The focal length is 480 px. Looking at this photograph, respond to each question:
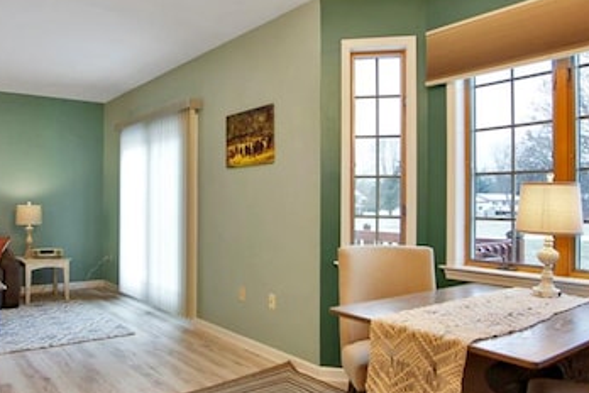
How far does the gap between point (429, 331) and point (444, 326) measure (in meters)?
0.09

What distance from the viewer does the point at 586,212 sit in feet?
8.80

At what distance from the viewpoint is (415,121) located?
3195mm

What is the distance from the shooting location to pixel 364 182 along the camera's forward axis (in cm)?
332

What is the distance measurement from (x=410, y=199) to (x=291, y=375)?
1.41m

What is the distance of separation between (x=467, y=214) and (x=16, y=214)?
5192 mm

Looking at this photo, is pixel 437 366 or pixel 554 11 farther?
pixel 554 11

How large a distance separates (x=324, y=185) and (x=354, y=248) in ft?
2.29

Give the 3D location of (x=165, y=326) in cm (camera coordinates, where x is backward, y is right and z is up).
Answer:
(-438, -123, -122)

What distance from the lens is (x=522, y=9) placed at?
109 inches

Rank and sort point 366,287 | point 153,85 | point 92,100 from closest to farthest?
point 366,287 < point 153,85 < point 92,100

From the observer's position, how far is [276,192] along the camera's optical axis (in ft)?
11.8

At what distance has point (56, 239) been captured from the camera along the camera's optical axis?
19.6 ft

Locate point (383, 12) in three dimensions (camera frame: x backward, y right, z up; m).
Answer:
(-3.25, 0.57, 1.22)

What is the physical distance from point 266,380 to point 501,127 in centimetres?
214

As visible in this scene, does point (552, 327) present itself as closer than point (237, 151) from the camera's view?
Yes

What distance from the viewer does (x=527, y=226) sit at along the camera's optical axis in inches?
89.9

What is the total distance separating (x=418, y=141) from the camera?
3183mm

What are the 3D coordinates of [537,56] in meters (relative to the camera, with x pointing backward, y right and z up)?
(-2.70, 1.27, 0.74)

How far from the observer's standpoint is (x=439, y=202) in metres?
3.13

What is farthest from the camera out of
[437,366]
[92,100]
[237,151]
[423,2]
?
[92,100]

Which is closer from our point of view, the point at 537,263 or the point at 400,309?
the point at 400,309

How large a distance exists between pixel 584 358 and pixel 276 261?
1.95 meters
